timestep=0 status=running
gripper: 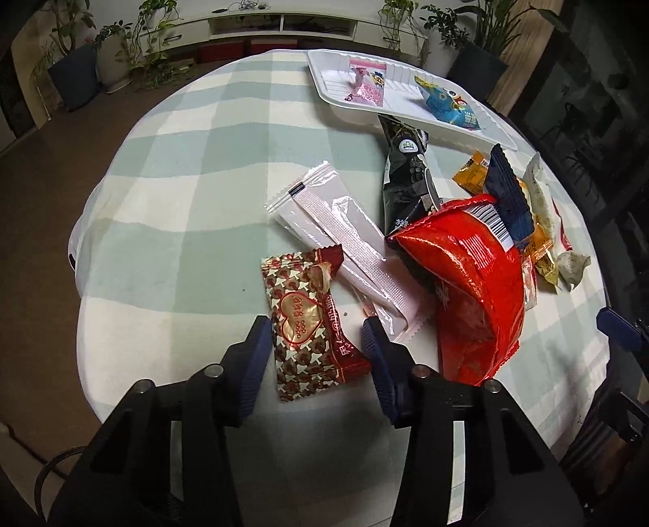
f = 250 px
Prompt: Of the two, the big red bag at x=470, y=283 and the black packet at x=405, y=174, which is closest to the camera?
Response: big red bag

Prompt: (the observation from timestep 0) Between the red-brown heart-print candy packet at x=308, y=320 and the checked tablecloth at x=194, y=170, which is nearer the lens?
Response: red-brown heart-print candy packet

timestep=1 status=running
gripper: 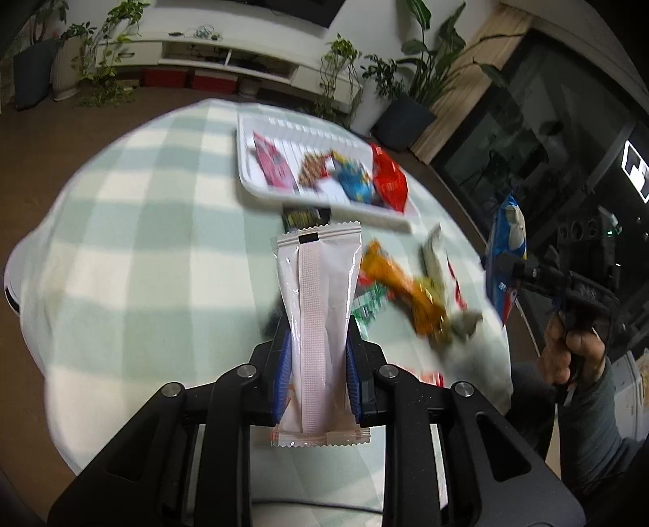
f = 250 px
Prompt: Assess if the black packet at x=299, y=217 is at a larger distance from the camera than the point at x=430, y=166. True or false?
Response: false

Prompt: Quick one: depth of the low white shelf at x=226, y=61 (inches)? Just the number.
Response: 46.5

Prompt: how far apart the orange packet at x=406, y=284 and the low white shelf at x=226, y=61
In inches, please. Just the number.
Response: 69.0

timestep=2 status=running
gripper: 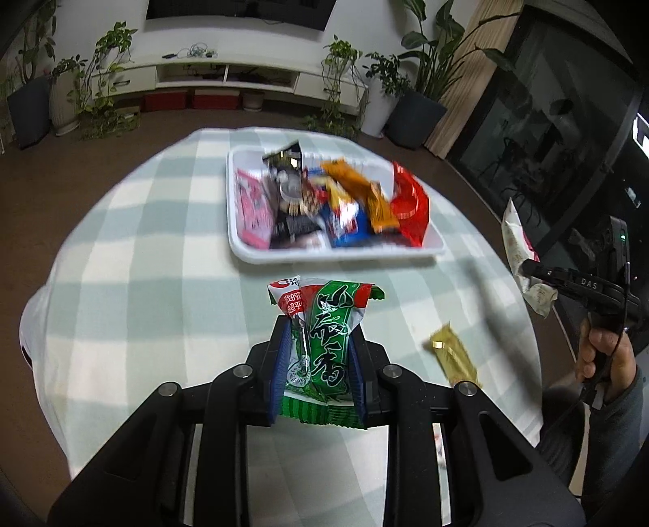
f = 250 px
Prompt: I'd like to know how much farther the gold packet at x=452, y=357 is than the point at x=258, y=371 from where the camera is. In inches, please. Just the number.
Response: 5.6

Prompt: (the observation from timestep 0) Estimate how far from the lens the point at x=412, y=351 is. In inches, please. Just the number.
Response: 4.8

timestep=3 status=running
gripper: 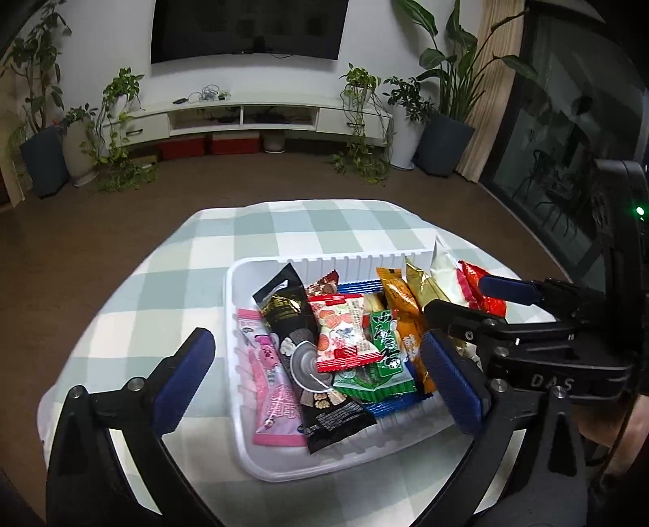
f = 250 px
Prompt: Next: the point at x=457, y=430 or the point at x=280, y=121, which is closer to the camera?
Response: point at x=457, y=430

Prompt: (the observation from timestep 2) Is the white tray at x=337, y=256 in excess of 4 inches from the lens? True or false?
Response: true

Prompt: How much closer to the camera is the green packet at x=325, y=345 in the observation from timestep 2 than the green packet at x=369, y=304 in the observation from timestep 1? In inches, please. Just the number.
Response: 5.3

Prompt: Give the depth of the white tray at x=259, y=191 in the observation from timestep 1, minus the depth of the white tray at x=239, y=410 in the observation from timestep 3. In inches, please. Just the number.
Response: 4.0

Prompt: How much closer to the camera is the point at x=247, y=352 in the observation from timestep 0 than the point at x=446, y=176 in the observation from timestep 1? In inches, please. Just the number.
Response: 89.0

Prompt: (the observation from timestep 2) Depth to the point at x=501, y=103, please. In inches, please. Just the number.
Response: 65.6

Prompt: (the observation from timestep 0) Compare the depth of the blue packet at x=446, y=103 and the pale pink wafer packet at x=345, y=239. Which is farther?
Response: blue packet

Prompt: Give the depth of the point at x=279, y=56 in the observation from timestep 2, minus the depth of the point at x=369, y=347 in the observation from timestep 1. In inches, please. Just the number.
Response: 52.1

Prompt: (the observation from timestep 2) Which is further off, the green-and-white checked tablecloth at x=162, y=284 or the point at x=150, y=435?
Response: green-and-white checked tablecloth at x=162, y=284

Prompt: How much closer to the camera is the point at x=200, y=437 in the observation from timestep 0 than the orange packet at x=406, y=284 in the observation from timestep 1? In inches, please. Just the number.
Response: 8.2

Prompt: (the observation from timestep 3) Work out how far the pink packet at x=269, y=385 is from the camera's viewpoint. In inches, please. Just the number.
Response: 6.2

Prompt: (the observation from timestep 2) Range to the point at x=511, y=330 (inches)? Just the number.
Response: 11.4

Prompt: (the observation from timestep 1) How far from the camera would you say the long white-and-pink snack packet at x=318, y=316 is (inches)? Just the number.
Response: 4.0

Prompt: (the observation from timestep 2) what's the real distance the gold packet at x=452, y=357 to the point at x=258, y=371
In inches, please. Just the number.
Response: 8.8

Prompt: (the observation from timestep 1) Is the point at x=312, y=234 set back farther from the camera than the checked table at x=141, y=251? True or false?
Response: false

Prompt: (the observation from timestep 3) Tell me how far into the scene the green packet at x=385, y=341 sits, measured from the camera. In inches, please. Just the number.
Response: 6.9

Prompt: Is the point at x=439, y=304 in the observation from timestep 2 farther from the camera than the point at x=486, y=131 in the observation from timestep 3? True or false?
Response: false

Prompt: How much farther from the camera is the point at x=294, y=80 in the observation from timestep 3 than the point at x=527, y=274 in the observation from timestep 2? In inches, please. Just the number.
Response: 48.4

